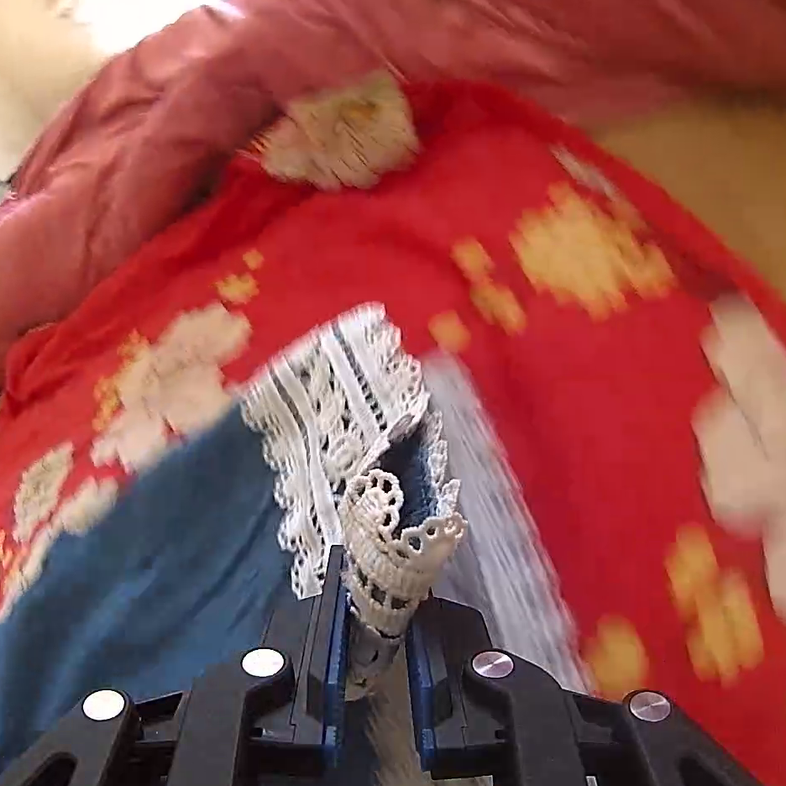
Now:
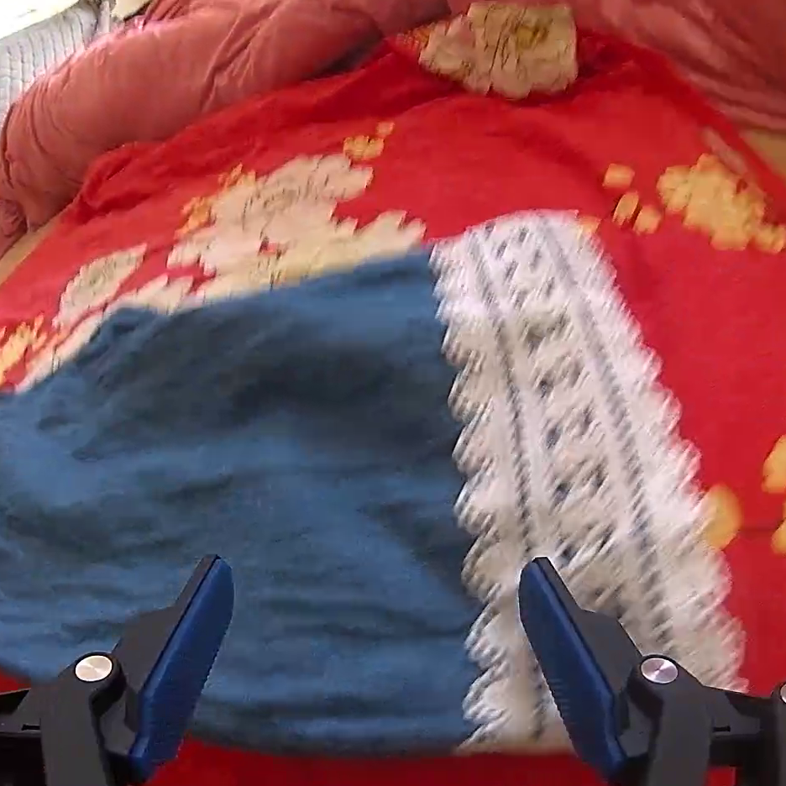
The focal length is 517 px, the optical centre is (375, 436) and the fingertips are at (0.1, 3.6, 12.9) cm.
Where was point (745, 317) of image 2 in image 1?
[626, 392]
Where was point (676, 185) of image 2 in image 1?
[534, 241]
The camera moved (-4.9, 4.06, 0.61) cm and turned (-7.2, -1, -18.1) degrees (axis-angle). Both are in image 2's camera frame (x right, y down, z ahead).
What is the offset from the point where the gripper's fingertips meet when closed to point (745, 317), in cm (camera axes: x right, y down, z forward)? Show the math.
Match in image 1: (626, 392)
Lens distortion: too large to triangulate
Estimated depth ≈ 16.1 cm
Right of the camera ≈ 14.6 cm
Down from the camera ≈ -4.7 cm
From the fingertips = (right, down, depth) − fingertips = (14.6, -4.7, 16.1) − (0.1, 3.6, 12.9) = (14.5, -8.3, 3.2) cm
If I closed now, would that point be between the fingertips? no
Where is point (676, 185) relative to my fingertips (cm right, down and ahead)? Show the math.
Match in image 1: (534, 241)
Lens distortion: too large to triangulate
Estimated depth ≈ 22.5 cm
Right of the camera ≈ 16.6 cm
Down from the camera ≈ -13.9 cm
From the fingertips = (right, down, depth) − fingertips = (16.6, -13.9, 22.5) − (0.1, 3.6, 12.9) = (16.5, -17.5, 9.6) cm
If I closed now, would that point be between the fingertips? no
